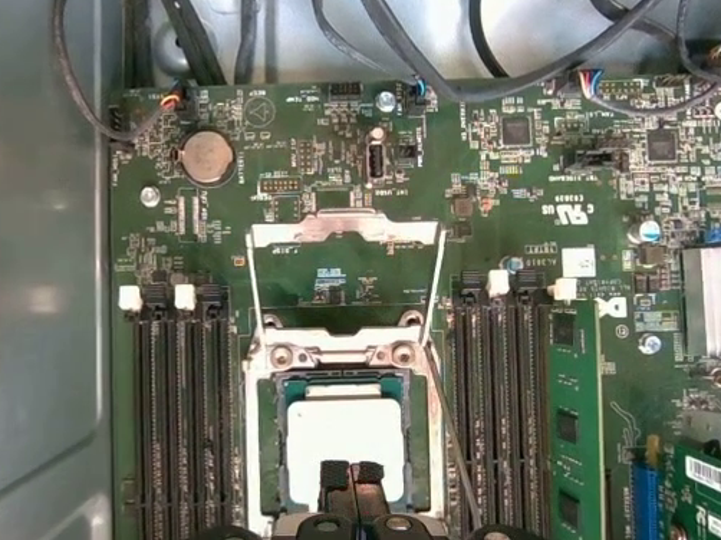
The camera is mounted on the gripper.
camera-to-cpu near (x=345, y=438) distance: 21.2 centimeters.
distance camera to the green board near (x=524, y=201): 22.9 centimeters.
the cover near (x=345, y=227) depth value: 21.8 centimeters.
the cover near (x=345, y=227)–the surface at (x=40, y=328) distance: 11.0 centimeters.
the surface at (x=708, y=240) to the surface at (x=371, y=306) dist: 13.4 centimeters.
